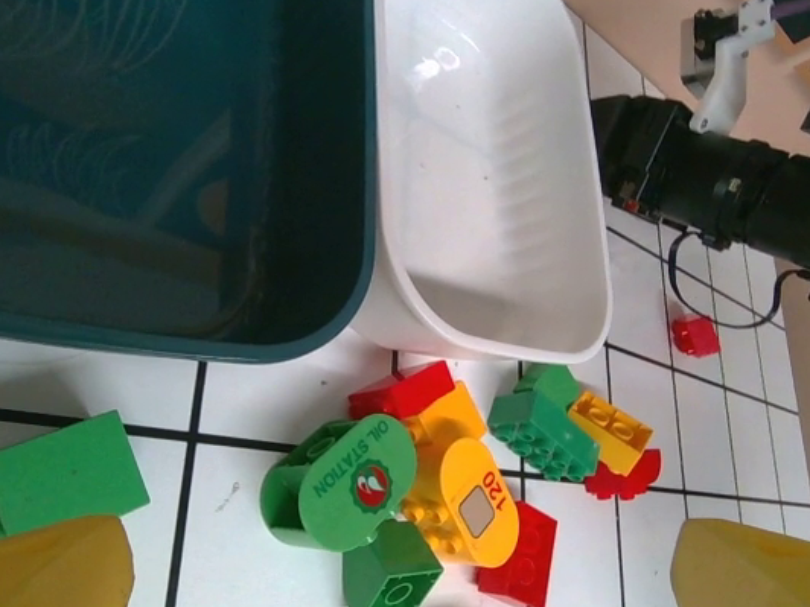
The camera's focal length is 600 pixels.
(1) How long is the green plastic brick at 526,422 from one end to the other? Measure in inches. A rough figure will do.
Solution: 3 in.
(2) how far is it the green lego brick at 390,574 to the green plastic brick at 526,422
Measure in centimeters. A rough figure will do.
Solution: 12 cm.
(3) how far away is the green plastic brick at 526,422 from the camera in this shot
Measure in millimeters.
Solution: 321 mm.
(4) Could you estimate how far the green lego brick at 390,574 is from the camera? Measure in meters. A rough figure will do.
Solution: 0.24 m.
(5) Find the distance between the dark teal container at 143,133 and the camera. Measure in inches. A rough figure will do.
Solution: 10 in.
